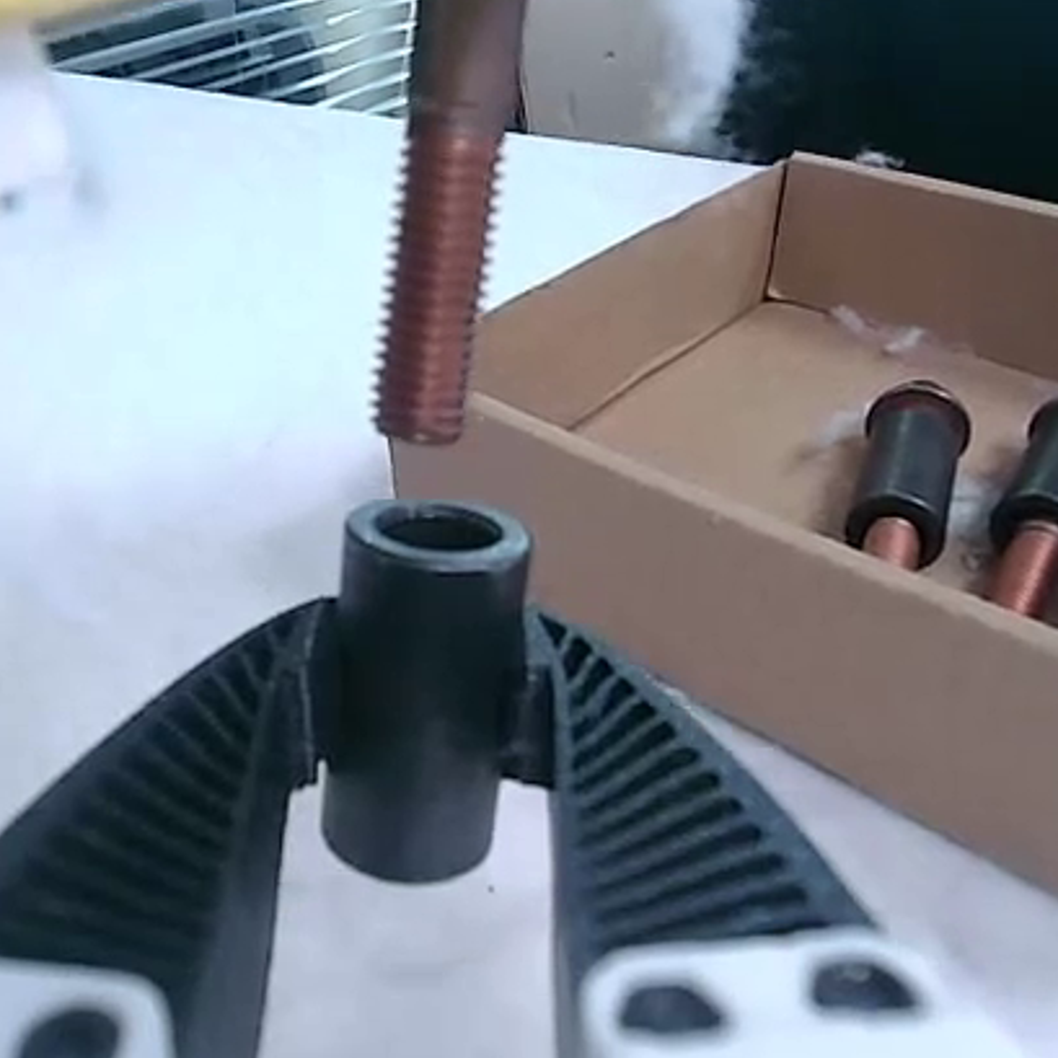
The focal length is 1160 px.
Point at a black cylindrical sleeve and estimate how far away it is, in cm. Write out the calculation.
Position in the image: (430, 741)
Edge pixels: (396, 881), (447, 504)
Apparent span = sqrt((447 - 396)**2 + (881 - 504)**2) = 380 px
Actual span ~ 4.2 cm
Distance = focal length * actual span / apparent span = 1160 * 4.2 / 380 = 12.8 cm
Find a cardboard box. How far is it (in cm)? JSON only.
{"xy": [779, 588], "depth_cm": 17.5}
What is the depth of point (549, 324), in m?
0.261
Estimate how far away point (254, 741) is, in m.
0.105
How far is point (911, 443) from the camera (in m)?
0.233
